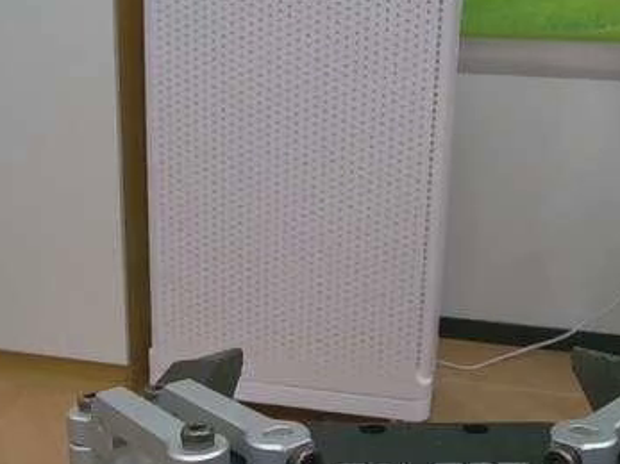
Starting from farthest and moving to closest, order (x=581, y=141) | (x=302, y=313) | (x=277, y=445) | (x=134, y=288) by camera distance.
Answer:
(x=581, y=141)
(x=134, y=288)
(x=302, y=313)
(x=277, y=445)

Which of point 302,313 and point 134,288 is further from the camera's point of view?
point 134,288

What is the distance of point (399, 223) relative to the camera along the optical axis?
4.053ft

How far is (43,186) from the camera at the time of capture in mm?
1433

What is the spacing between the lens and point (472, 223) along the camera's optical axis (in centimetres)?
172.4

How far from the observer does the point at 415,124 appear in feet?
3.885

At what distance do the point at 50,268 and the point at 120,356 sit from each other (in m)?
0.227

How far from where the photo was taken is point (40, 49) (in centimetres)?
135.8

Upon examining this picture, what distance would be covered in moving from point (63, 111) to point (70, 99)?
0.029 metres

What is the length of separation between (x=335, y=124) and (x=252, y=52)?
190mm

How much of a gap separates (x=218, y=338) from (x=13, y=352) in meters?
0.505

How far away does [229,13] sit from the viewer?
1.221m

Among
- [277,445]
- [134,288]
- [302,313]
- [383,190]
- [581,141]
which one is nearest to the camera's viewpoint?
[277,445]

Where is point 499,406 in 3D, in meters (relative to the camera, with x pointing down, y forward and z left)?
(0.375, 1.503, -0.409)

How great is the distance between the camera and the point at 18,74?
1382mm

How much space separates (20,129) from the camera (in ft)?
4.634

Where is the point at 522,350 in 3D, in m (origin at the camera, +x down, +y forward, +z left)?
(0.299, 1.744, -0.535)

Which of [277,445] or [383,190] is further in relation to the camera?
[383,190]

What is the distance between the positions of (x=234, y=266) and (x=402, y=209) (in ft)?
1.113

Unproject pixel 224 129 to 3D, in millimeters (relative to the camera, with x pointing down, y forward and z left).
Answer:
(-185, 1278, 152)

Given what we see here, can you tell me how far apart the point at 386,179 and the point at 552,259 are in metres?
0.682

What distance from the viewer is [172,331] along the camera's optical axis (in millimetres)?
1413

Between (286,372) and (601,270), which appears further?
(601,270)
